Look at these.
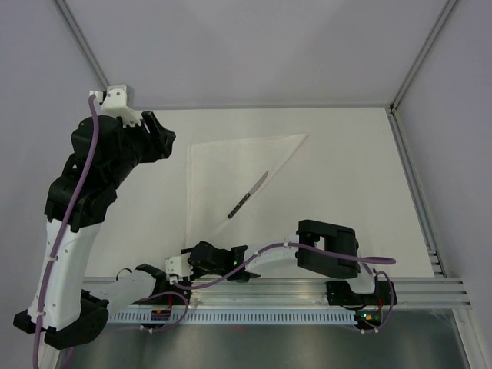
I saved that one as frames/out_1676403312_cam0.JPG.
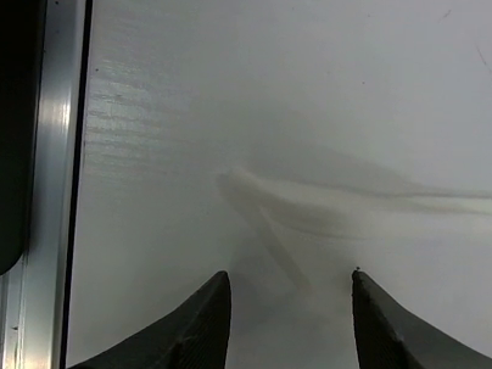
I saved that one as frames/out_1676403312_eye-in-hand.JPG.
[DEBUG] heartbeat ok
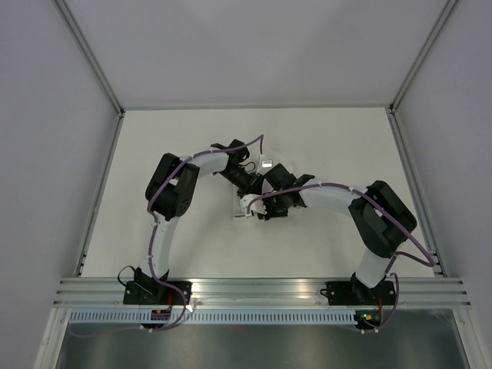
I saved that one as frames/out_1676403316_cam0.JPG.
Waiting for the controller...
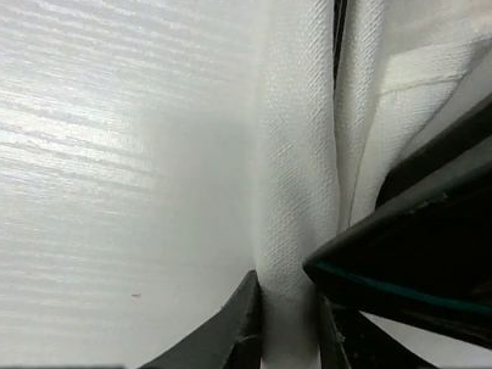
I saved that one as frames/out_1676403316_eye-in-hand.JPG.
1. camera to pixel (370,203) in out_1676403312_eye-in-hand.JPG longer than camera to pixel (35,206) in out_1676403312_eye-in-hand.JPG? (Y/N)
Y.
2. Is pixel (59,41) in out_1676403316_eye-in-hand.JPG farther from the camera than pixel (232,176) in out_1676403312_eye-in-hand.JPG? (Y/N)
N.
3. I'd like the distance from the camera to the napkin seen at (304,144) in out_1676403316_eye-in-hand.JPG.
0.125 m.
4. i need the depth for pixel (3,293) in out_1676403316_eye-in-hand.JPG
0.146 m.
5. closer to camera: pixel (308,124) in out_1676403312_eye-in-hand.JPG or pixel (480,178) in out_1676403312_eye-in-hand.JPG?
Pixel (308,124) in out_1676403312_eye-in-hand.JPG.
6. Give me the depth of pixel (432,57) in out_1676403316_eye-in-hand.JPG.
0.126 m.
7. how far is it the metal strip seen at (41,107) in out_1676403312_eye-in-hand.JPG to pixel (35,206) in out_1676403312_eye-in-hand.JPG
0.027 m.
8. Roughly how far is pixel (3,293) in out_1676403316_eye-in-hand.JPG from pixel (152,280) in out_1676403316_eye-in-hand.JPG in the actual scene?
0.043 m.
